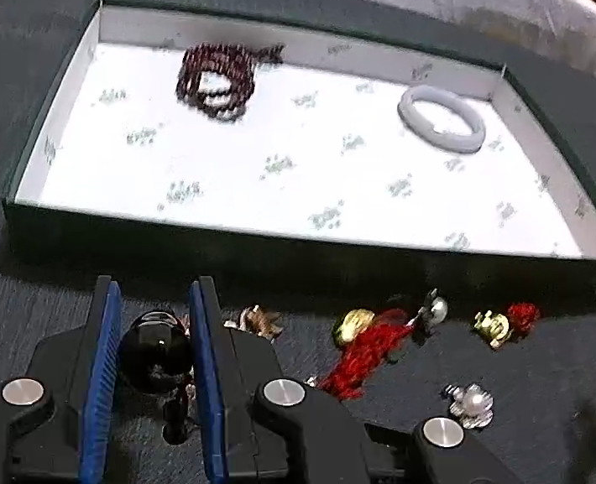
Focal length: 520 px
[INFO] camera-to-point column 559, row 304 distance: 26.8 cm.
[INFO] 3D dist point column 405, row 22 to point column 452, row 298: 40.6 cm.
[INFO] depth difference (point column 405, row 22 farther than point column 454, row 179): 22.8 cm.
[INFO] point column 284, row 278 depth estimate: 21.8 cm.
